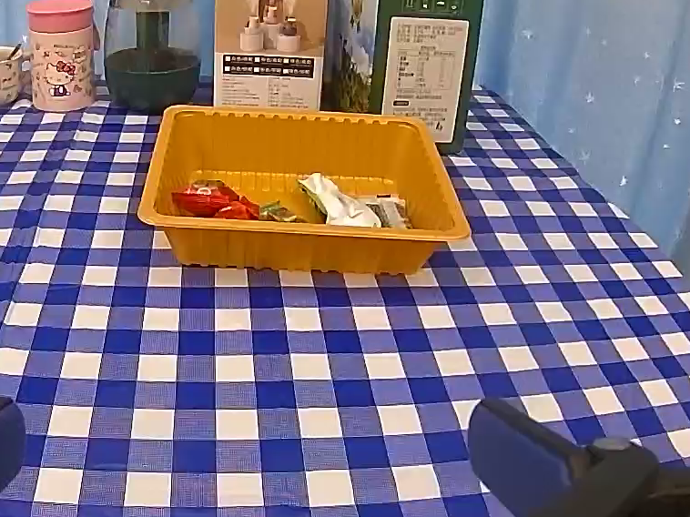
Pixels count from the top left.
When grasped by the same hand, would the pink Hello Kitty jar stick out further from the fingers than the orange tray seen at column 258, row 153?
No.
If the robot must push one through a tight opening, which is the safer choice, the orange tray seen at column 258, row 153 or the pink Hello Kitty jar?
The pink Hello Kitty jar.
